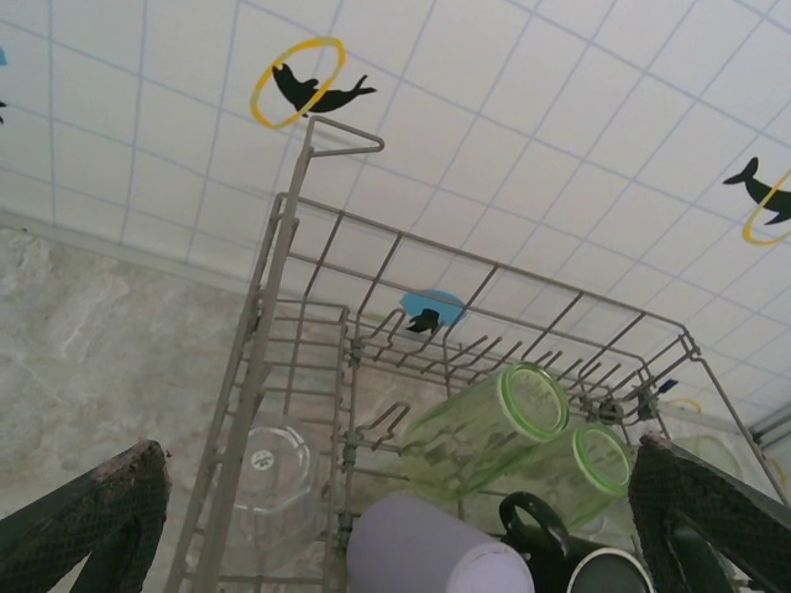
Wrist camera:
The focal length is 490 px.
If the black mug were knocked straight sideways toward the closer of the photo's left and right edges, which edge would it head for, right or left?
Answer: Right
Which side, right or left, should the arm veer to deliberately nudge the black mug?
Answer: Right
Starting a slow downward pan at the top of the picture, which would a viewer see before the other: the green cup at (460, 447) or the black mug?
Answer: The green cup
